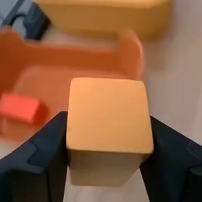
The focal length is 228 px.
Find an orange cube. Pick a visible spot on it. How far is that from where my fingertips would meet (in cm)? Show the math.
Where the fingertips would meet: pixel (102, 125), depth: about 11.0 cm
Orange cube: pixel (107, 129), depth: about 8.2 cm
Forward = object depth - fingertip depth = 8.2 - 11.0 = -2.8 cm
Right of the fingertips: about -0.1 cm
Down from the fingertips: about -0.3 cm
Straight-line distance = sqrt(forward^2 + right^2 + down^2) = sqrt((-2.8)^2 + (-0.1)^2 + (-0.3)^2) = 2.8 cm
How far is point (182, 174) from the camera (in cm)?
6.2
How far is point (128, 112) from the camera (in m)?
0.086
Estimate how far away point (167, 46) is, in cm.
31.0
